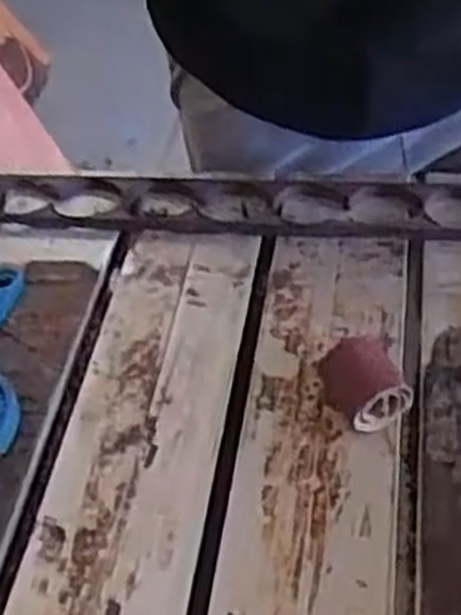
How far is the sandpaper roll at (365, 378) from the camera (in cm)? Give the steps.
Edges: (338, 342), (388, 426)
Physical size ~ 5.5 cm
Size in pixels = sqrt((388 - 338)**2 + (426 - 342)**2) = 98 px
Focal length ~ 910 px
Depth = focal length * physical size / size in pixels = 910 * 5.5 / 98 = 51.1 cm
